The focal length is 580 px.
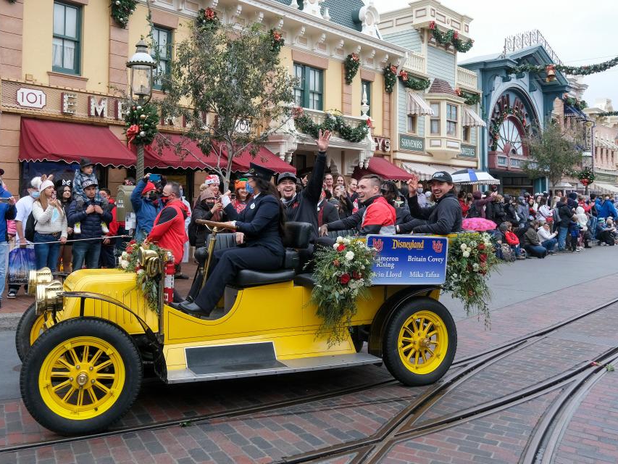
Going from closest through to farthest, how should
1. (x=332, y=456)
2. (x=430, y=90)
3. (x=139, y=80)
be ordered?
(x=332, y=456) < (x=139, y=80) < (x=430, y=90)

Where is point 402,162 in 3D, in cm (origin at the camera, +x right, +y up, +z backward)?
(390, 289, -2449)

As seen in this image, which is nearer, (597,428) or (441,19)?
(597,428)

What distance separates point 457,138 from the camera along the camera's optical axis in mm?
27017

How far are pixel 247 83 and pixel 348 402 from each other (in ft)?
28.5

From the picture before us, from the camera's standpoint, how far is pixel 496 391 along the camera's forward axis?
514cm

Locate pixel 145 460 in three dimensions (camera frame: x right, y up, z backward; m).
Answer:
(-1.02, -1.42, -3.62)

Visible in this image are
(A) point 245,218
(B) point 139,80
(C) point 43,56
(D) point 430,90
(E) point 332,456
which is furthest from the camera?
(D) point 430,90

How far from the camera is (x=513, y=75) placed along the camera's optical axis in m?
33.2

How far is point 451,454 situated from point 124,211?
768cm

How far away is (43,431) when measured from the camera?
159 inches

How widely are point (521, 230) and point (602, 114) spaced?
90.4ft

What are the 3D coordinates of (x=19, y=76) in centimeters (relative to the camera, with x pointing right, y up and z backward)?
(-652, 349, -1299)

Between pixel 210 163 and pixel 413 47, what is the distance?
49.6ft

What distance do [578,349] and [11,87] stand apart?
40.2ft

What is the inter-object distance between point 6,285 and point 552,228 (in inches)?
693

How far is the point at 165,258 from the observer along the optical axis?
14.7ft

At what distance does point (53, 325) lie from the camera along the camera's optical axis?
416 centimetres

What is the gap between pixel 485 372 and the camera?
5.77 m

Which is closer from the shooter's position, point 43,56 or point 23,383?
point 23,383

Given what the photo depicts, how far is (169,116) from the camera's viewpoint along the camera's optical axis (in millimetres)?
12750

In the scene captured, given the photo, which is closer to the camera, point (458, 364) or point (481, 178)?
point (458, 364)

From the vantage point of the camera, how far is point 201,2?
53.9 feet
